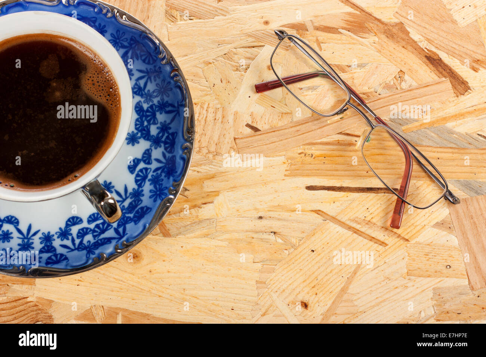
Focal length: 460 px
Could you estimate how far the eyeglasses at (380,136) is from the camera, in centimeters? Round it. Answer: around 25 centimeters
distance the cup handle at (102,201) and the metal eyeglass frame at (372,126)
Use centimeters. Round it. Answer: around 15 centimeters
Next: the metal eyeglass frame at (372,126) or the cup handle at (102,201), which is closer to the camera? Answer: the cup handle
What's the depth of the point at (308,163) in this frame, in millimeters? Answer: around 254 millimeters
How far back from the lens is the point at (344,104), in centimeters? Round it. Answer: around 25 centimeters
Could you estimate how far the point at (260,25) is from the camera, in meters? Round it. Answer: around 0.25 meters
